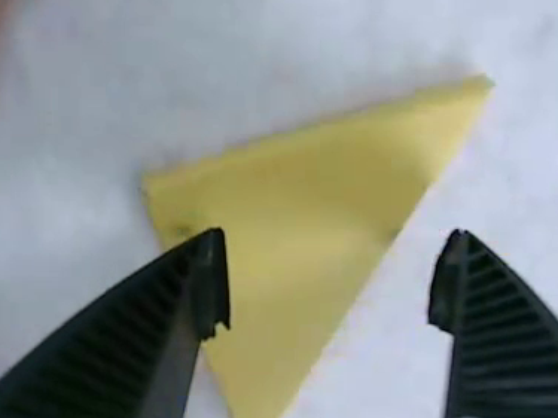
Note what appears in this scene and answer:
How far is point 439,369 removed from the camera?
0.511 feet

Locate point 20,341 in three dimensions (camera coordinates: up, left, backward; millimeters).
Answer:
(-30, 60, -157)

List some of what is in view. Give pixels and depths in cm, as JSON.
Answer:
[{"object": "yellow triangle", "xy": [308, 188], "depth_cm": 13.7}]

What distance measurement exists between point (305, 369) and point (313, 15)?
7.9cm

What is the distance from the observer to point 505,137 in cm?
13.4

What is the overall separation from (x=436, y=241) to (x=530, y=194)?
21 millimetres

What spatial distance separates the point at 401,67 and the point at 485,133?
0.022 metres

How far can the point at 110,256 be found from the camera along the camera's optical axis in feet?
0.484

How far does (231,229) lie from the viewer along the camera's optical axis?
0.139m

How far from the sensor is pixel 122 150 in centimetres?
13.8

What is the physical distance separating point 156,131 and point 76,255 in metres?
0.034

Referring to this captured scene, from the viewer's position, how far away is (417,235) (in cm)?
14.3

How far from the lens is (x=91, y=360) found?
96 millimetres

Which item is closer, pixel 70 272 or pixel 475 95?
pixel 475 95

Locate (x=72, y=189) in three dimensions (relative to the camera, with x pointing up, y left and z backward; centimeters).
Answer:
(0.4, 4.4, -14.2)

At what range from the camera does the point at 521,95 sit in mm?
131
